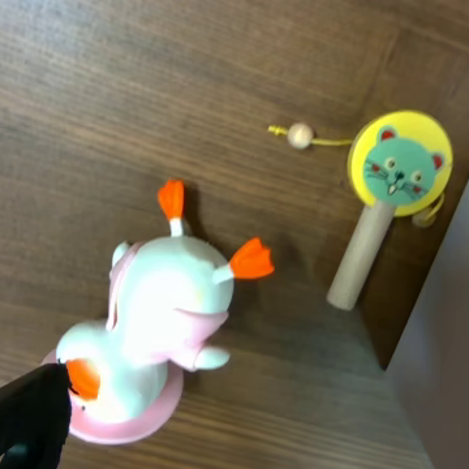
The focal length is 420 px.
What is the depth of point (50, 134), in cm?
19.1
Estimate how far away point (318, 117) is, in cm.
20.0
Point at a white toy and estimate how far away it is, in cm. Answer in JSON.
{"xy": [123, 353], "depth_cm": 18.6}
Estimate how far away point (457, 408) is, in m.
0.18
